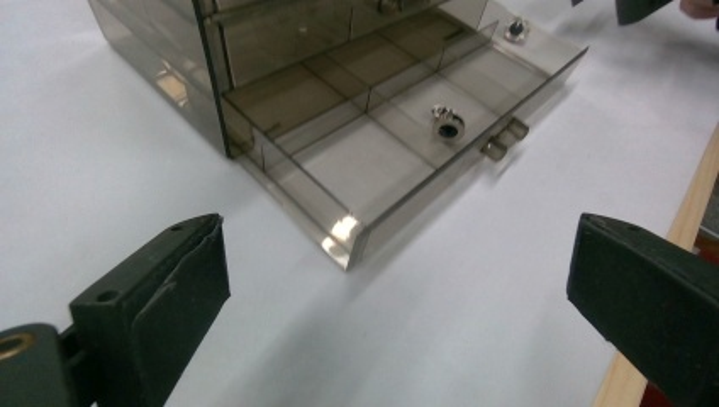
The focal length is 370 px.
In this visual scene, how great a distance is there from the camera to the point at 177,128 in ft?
0.637

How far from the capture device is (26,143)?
17.5cm

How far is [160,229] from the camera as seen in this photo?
15.8 centimetres

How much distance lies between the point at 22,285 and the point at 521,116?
253mm

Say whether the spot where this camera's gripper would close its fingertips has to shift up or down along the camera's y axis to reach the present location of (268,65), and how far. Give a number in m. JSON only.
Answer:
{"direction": "up", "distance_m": 0.071}

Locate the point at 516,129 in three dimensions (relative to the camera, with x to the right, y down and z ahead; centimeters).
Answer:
(8.6, -4.1, 20.2)

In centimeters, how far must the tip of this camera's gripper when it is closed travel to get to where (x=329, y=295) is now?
5.3

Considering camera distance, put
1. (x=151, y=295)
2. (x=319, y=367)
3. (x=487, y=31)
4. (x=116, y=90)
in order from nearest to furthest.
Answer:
(x=151, y=295) → (x=319, y=367) → (x=116, y=90) → (x=487, y=31)

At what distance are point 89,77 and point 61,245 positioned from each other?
112mm

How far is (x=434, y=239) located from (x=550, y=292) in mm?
56

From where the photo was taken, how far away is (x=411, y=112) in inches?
8.93

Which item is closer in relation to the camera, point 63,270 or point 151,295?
point 151,295

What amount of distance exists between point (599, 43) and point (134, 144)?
14.59 inches

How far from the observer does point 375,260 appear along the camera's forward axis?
6.46 inches

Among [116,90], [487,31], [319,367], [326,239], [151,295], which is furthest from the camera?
[487,31]

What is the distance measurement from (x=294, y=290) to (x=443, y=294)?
2.50 inches

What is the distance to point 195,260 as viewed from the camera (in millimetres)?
77

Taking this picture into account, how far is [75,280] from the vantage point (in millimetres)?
141

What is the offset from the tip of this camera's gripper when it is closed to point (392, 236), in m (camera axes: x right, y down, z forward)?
(0.006, 0.008, 0.059)

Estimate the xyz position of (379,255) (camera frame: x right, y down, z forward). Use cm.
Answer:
(0.9, 2.3, 16.6)

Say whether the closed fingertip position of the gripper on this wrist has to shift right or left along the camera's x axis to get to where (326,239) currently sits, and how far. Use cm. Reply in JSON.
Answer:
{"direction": "left", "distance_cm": 2.4}

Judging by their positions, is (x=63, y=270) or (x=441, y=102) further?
(x=441, y=102)

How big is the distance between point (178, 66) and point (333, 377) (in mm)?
147

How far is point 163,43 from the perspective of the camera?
162mm

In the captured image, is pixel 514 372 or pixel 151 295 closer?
pixel 151 295

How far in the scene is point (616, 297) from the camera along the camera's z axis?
2.86 inches

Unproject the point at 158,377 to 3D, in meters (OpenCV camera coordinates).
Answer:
(-0.035, 0.030, 0.063)
